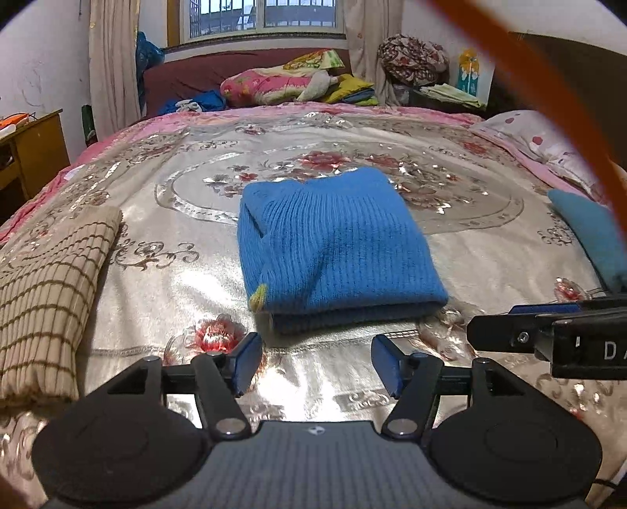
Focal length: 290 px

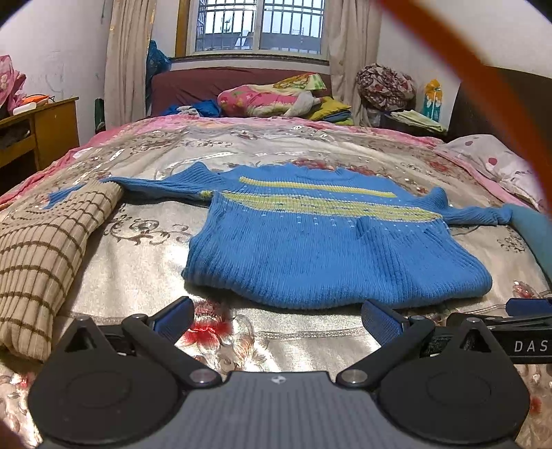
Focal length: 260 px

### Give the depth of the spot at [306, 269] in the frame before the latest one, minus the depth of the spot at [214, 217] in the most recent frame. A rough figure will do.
-4cm

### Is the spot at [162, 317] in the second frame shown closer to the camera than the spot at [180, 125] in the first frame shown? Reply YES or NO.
YES

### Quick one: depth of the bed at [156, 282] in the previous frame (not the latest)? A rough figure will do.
26cm

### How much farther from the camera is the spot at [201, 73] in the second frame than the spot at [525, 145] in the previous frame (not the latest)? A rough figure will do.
108cm

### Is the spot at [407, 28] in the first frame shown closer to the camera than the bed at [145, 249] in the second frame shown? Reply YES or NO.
NO

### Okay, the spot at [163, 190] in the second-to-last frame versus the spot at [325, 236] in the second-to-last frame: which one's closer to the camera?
the spot at [325, 236] in the second-to-last frame

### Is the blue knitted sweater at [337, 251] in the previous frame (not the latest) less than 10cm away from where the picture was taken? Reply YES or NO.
NO

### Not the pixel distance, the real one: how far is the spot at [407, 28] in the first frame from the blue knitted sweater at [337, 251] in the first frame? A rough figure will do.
249cm

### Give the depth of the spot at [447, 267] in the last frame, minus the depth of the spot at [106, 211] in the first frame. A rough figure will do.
-7cm

